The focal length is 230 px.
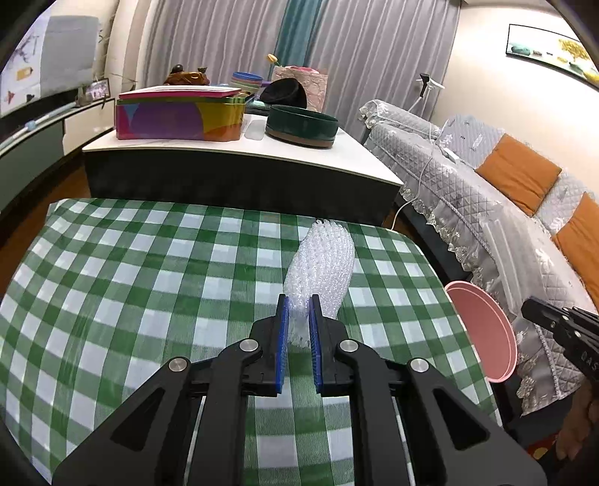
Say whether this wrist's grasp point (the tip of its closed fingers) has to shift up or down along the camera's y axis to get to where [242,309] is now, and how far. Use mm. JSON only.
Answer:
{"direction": "down", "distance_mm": 35}

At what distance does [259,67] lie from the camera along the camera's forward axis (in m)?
1.579

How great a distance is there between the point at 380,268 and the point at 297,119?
288 millimetres

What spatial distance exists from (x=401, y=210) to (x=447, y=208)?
1.230 feet

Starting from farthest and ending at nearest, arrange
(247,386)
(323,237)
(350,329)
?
(350,329) > (323,237) > (247,386)

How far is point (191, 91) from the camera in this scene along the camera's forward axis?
258 millimetres

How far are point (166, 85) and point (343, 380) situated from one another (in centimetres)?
57.3

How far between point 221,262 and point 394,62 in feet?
7.981

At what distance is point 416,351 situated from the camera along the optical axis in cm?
23.1

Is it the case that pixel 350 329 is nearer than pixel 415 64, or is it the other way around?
pixel 350 329

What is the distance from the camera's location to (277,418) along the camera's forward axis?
153 mm

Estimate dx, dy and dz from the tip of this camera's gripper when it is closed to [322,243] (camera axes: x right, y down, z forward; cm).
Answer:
(1.6, -3.5, 2.6)

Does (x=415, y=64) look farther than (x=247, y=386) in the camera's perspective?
Yes

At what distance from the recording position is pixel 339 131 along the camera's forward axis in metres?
0.647

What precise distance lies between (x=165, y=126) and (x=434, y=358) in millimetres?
513

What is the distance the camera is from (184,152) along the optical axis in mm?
295

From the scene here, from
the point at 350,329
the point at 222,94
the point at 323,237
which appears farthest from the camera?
the point at 222,94

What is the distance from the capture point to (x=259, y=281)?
0.268m

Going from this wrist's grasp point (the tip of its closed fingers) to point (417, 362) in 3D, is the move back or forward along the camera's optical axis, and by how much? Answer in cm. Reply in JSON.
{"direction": "back", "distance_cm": 6.9}

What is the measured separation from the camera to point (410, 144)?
1.079 m

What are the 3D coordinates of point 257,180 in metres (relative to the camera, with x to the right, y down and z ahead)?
(-0.065, -0.098, 0.340)

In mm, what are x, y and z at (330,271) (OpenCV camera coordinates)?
(19, 18, 144)

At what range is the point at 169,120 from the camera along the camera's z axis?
286 millimetres

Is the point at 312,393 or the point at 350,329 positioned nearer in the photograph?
the point at 312,393

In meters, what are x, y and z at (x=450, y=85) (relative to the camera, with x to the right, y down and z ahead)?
(1.513, -1.594, 1.526)

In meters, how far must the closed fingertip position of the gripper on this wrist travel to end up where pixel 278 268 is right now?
0.163
